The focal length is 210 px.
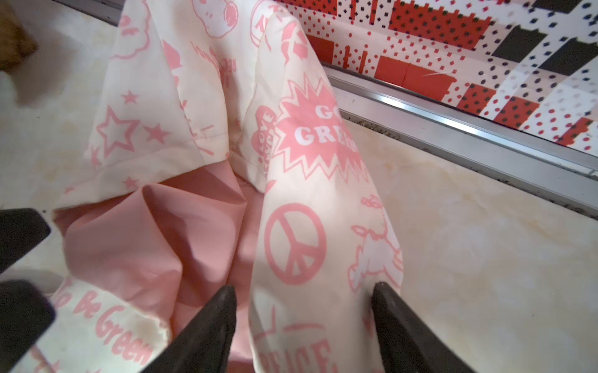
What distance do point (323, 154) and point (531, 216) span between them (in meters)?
0.148

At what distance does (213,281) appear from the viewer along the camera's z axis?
0.454 ft

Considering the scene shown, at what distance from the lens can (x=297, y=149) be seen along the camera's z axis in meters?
0.107

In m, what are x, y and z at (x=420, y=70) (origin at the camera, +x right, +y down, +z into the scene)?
(0.109, -0.096, 0.190)

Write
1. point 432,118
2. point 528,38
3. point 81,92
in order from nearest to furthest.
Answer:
point 528,38, point 432,118, point 81,92

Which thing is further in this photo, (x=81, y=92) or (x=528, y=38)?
(x=81, y=92)

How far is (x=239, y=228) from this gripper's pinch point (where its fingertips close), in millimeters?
71

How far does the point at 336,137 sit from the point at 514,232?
13.5 cm

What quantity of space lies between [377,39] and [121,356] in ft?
0.928

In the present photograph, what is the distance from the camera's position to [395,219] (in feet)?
0.488

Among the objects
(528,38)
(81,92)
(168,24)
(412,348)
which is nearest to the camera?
(412,348)

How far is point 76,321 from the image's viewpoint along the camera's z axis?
12.0cm

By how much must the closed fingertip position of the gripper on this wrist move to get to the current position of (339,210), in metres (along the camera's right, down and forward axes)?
(0.018, -0.038, 0.005)

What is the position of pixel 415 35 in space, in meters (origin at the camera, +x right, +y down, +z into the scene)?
(0.095, -0.114, 0.172)

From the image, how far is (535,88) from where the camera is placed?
15.9cm

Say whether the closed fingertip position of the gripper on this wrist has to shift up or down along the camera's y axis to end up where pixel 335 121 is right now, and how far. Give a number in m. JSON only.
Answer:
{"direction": "up", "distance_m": 0.082}

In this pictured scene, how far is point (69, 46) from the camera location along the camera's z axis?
0.264 m

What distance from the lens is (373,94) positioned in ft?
0.678

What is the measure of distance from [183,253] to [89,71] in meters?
0.263

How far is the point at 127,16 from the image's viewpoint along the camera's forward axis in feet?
0.368

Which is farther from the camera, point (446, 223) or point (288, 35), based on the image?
point (446, 223)

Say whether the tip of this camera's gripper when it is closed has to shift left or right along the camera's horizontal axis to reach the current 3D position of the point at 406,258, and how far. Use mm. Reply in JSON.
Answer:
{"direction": "right", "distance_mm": 70}

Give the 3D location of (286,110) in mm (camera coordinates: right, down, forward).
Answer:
(-7, -35, 109)

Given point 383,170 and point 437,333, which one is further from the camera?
point 383,170

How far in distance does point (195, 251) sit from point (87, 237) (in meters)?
0.056

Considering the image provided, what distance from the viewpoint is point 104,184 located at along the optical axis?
11.8cm

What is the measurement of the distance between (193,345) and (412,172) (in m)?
0.159
